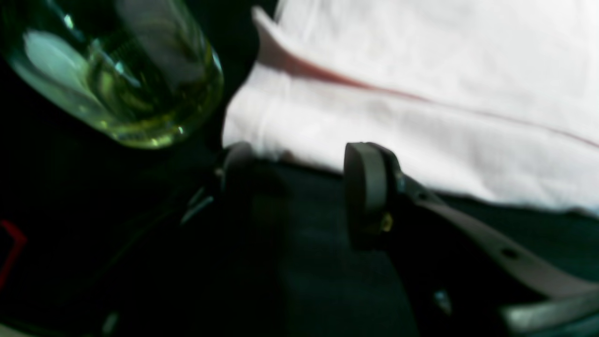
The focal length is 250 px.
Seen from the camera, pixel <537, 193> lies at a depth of 13.7 centimetres.
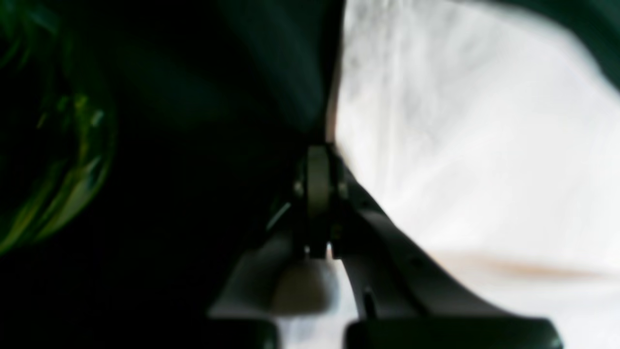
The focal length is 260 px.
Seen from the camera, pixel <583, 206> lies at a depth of 14.3 centimetres.
